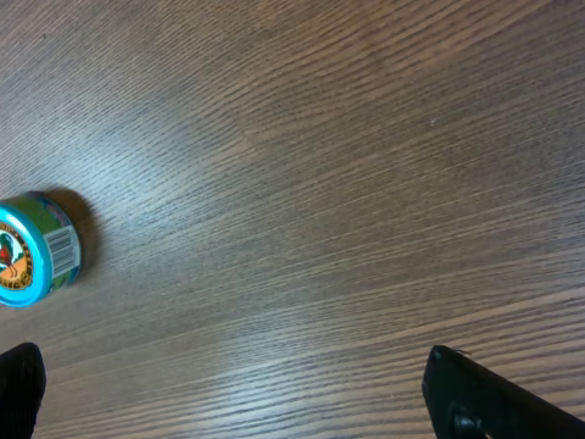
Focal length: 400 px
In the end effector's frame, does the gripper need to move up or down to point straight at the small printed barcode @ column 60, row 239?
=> Down
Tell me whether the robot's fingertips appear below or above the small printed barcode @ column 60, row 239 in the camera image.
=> Below
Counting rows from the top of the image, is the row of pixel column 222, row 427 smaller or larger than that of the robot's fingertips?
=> Larger
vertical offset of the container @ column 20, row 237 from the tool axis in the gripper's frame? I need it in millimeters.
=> Down: 42 millimeters
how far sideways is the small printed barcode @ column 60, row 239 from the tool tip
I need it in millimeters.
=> Left: 113 millimeters
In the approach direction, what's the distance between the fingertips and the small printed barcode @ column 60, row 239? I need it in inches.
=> ~6.0 inches
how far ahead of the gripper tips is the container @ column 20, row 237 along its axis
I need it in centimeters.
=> ~14.7 centimeters
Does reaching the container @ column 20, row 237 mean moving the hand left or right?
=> Left
